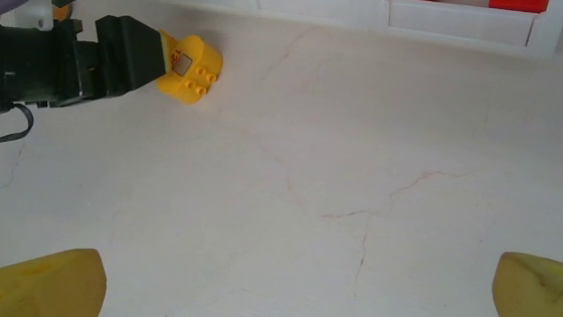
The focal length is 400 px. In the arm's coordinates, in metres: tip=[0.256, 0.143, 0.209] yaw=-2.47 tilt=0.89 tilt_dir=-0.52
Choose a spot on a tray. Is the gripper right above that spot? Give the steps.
Tray: pixel (315, 3)
Where the gripper would land: (420, 269)
Gap right in the picture: about -0.054 m
Gap up in the picture: about 0.196 m
Picture right, in the arm's axes = (cos(yaw), sin(yaw)) = (cos(-2.47), sin(-2.47)) = (-0.783, -0.622)
Picture up, in the arm's axes = (-sin(yaw), cos(yaw)) = (0.622, -0.783)
Move = gap right * picture right + gap up * picture up = -0.054 * (-0.783, -0.622) + 0.196 * (0.622, -0.783) = (0.164, -0.120) m
Goal = tip + move = (0.256, 0.143) + (0.164, -0.120) = (0.420, 0.023) m
Distance to move = sqrt(0.164^2 + (-0.120)^2) = 0.203 m
Lined up (within 0.02 m)? 0.203 >= 0.02, so no
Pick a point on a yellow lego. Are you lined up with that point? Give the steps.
Yellow lego: pixel (189, 68)
Where the gripper would land: (420, 269)
Gap right in the picture: about -0.184 m
Gap up in the picture: about 0.173 m
Picture right, in the arm's axes = (cos(yaw), sin(yaw)) = (cos(-2.47), sin(-2.47)) = (-0.783, -0.622)
Picture up, in the arm's axes = (-sin(yaw), cos(yaw)) = (0.622, -0.783)
Move = gap right * picture right + gap up * picture up = -0.184 * (-0.783, -0.622) + 0.173 * (0.622, -0.783) = (0.252, -0.021) m
Goal = tip + move = (0.256, 0.143) + (0.252, -0.021) = (0.508, 0.122) m
Distance to move = sqrt(0.252^2 + (-0.021)^2) = 0.253 m
Lined up (within 0.02 m)? 0.253 >= 0.02, so no
